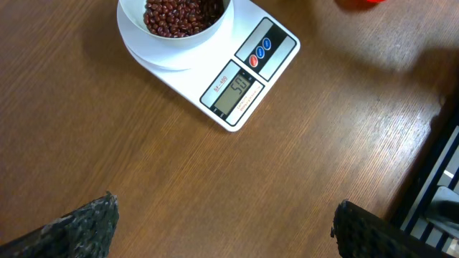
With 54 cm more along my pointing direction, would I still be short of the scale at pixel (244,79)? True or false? false
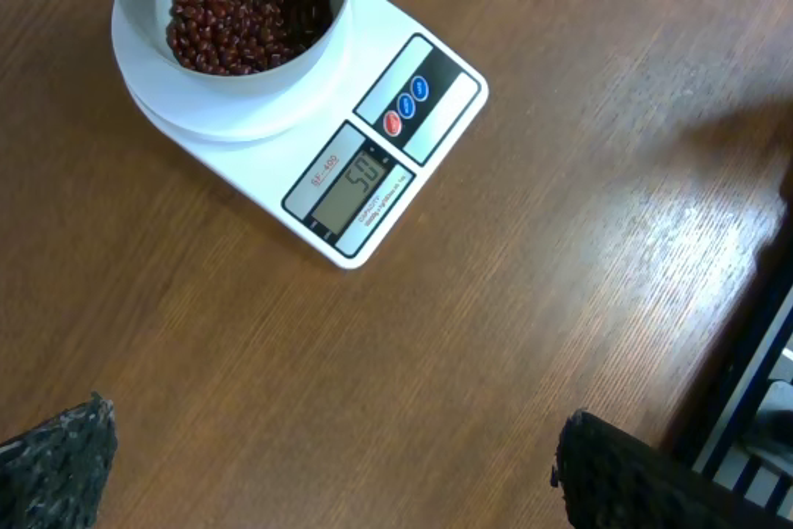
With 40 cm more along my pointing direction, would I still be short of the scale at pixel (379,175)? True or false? false
